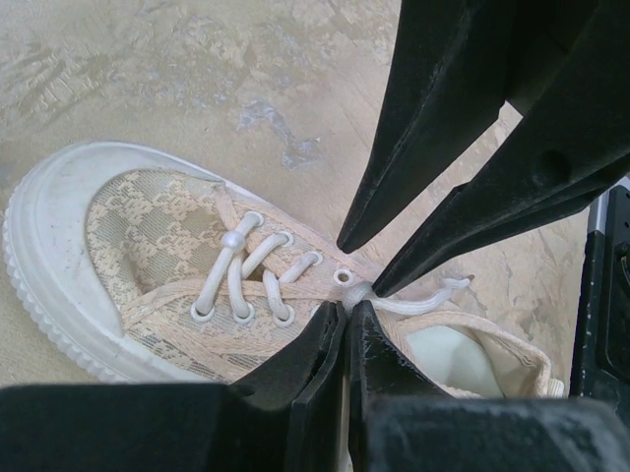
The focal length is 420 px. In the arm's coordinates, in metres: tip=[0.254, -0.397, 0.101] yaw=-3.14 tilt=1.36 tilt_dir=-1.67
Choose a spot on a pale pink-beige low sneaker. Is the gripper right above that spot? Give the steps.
Pale pink-beige low sneaker: at (166, 304)
Spot straight below the gripper: (349, 311)
Offset right in the image ≈ -0.059 m
Offset up in the image ≈ 0.005 m
Image right, in the arm's axes = (cos(yaw), sin(yaw)) = (cos(-3.14), sin(-3.14)) = (-1.000, -0.002)
Image up, in the arm's axes = (-sin(yaw), cos(yaw)) = (0.002, -1.000)
Move = offset right × image right + offset up × image up = -0.059 × (-1.000, -0.002) + 0.005 × (0.002, -1.000) = (0.059, -0.005) m
Target = tip + move = (0.254, -0.397) + (0.059, -0.005) = (0.313, -0.402) m
Distance to move = √(0.059² + (-0.005)²) = 0.059 m
Lined up (within 0.02 m)? 0.059 ≥ 0.02, so no
